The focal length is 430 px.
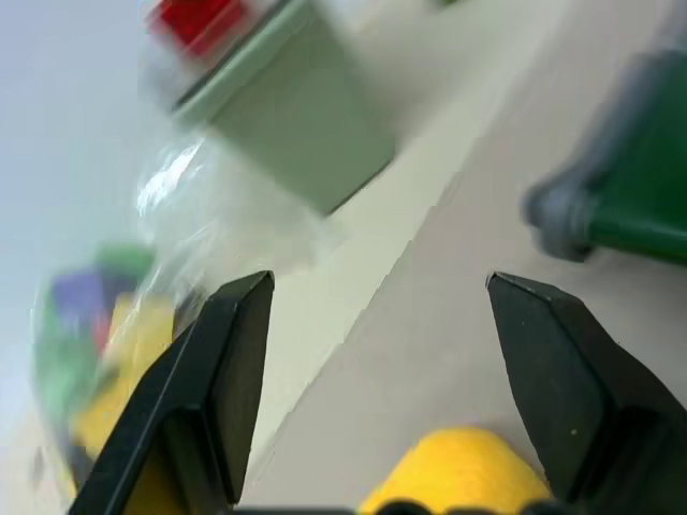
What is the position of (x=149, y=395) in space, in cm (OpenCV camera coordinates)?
(-2.8, 2.0, 6.2)

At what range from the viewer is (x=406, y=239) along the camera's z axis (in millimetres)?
302

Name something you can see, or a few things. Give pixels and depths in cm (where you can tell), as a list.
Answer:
- round yellow plush (451, 472): 16.0 cm
- bin (290, 128)

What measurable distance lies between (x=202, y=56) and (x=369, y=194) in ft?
0.538

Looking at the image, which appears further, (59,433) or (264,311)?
(59,433)

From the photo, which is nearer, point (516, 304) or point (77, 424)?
point (516, 304)

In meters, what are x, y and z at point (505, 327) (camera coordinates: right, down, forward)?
(0.038, 0.016, 0.098)

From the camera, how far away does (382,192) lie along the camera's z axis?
35.1 centimetres

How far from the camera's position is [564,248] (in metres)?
0.165

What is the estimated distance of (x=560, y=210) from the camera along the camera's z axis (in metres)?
0.166

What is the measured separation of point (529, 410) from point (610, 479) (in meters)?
0.019

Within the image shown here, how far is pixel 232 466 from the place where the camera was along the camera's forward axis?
6.8cm

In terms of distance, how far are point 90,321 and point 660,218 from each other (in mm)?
386

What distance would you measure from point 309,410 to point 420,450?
0.337 ft

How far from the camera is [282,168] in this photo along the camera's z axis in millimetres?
324

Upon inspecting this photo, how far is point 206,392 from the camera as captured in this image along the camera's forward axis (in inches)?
2.36

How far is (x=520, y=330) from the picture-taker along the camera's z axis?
0.292 ft

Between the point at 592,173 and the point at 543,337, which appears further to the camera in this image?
the point at 592,173
